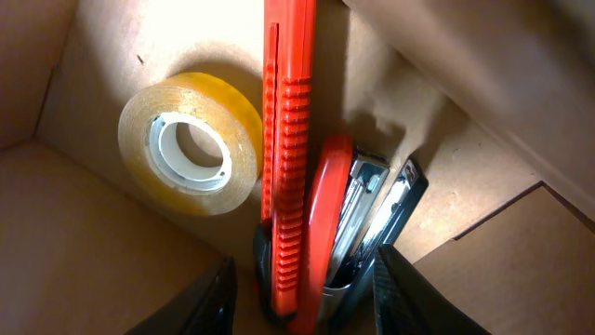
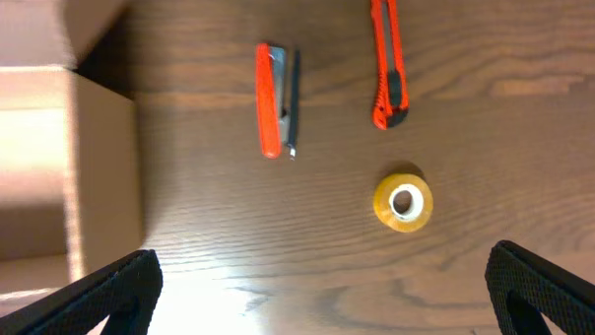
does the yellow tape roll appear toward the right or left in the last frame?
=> right
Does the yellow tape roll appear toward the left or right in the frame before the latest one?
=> left
